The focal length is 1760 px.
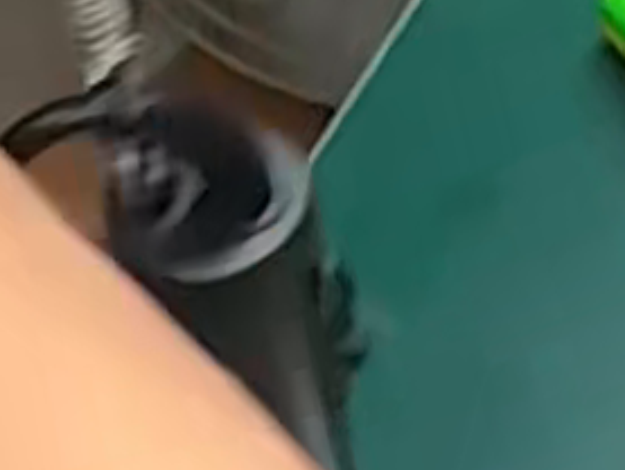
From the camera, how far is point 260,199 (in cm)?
30.8

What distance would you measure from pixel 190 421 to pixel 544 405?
0.461 metres

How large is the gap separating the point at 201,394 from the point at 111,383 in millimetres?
13

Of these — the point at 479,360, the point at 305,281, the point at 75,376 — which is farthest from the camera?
the point at 479,360

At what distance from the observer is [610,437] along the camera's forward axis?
63.4 cm

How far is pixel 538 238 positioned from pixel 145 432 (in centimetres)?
50.1

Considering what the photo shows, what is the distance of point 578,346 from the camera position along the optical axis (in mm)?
655

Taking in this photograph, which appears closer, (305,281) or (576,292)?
(305,281)

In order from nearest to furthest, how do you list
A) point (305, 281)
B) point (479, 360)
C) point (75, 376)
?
point (75, 376) → point (305, 281) → point (479, 360)

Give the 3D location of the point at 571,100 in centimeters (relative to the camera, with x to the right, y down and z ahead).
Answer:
(10.5, -5.4, 70.4)

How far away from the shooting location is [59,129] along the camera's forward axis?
0.276m

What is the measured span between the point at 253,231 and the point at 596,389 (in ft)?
1.191

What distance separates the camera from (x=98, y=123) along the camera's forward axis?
0.907 feet

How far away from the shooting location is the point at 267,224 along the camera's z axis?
306mm

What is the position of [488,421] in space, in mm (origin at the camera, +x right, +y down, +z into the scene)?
(65, 69, 653)

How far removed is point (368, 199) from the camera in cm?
70.3

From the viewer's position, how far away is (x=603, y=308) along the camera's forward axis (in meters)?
0.662

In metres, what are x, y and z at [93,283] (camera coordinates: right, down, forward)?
(-0.025, 0.006, 0.208)

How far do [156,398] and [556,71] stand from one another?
0.527 metres

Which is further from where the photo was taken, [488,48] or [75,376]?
[488,48]

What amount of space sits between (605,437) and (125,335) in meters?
0.453

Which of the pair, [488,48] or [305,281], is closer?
[305,281]

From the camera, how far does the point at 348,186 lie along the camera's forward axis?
2.322 feet
